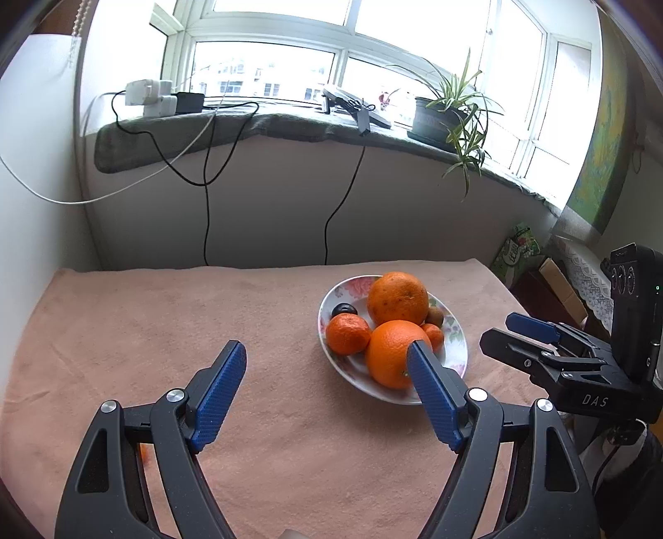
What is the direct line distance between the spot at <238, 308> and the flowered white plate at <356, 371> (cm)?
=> 15.4 centimetres
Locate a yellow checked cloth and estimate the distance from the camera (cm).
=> Not in view
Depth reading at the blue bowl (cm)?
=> Not in view
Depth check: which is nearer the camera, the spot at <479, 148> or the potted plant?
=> The spot at <479, 148>
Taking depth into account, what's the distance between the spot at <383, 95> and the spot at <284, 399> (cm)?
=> 125.9 centimetres
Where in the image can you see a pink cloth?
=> <166, 315>
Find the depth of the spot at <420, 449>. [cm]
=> 18.5 centimetres
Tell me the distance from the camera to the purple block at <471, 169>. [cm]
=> Purple block not found
